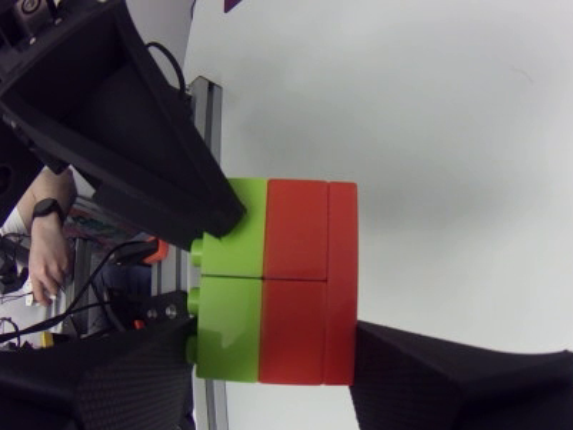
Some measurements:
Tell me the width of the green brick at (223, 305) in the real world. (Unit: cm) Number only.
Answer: 2.1
